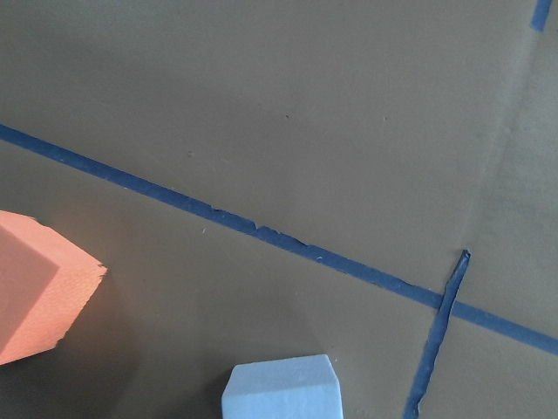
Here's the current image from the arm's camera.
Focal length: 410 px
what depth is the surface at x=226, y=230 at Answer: 27.0 centimetres
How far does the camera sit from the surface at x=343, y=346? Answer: 26.2 centimetres
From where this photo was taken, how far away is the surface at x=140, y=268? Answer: 26.7 centimetres
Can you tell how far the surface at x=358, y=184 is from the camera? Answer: 27.4 centimetres
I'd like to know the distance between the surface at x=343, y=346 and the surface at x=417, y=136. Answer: 14.9 centimetres
